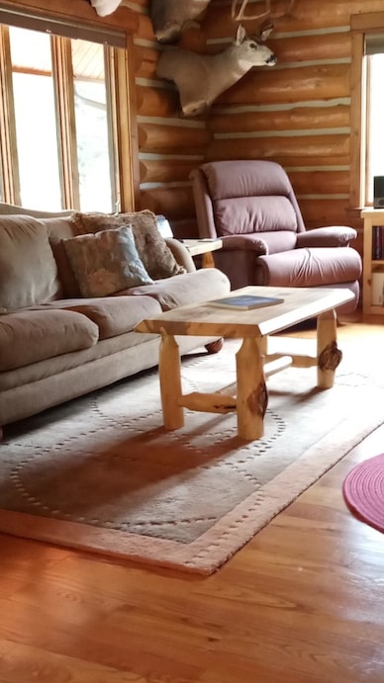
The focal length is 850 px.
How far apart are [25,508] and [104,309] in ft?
4.67

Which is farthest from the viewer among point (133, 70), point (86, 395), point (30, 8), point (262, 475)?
point (133, 70)

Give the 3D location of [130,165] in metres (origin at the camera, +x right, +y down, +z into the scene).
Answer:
(-0.46, -1.30, 6.34)

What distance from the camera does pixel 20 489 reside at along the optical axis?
300 centimetres

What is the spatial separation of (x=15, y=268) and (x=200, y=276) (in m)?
1.19

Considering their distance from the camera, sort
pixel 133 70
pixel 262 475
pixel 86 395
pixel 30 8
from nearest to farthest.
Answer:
1. pixel 262 475
2. pixel 86 395
3. pixel 30 8
4. pixel 133 70

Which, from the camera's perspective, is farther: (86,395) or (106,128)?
(106,128)

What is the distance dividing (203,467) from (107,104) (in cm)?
390

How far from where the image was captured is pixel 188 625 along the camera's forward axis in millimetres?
2065

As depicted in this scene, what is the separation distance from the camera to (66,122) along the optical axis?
19.2ft

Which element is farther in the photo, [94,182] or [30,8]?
[94,182]

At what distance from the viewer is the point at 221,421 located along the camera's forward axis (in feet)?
12.4

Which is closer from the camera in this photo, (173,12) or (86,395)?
(86,395)

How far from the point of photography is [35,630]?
82.3 inches

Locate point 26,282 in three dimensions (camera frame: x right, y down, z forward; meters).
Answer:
(-0.82, -0.29, 4.25)

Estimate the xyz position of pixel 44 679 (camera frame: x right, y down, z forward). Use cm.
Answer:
(-33, 75, 188)

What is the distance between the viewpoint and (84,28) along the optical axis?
5751 mm

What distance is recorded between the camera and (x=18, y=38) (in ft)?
17.8

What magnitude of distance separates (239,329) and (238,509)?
0.81 meters

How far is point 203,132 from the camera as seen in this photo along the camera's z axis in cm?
729

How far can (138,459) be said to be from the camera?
3.29 m

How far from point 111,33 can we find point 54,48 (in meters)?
0.52

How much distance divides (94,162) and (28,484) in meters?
3.73
